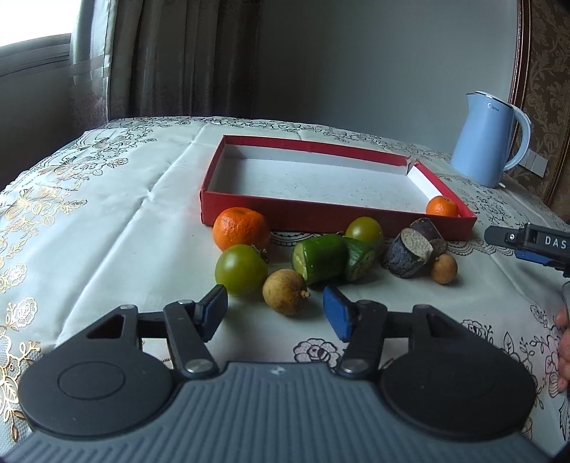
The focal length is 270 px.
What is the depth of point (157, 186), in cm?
28.6
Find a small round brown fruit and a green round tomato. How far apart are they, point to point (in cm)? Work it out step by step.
Small round brown fruit: pixel (285, 291), depth: about 14.8 cm
Green round tomato: pixel (241, 269), depth: about 16.3 cm
Offset in the image plane: about 2.9 cm
Depth offset = 16.3 - 14.8 = 1.5 cm
Distance = sqrt(offset in the image plane^2 + depth offset^2) = sqrt(2.9^2 + 1.5^2) = 3.3 cm
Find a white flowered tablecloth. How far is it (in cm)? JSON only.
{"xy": [106, 221], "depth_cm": 22.0}
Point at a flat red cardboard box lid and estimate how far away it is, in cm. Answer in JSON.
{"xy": [320, 213], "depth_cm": 23.3}
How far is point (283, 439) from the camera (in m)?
0.04
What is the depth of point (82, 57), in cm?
47.9
